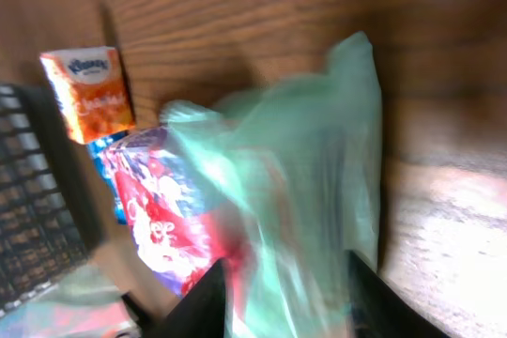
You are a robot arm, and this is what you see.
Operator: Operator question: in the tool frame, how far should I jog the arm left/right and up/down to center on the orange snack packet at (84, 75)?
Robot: Left by 15.4 cm and up by 3.8 cm.
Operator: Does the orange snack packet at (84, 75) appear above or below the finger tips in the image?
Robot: Above.
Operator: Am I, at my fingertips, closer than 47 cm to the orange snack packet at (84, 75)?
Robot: Yes.
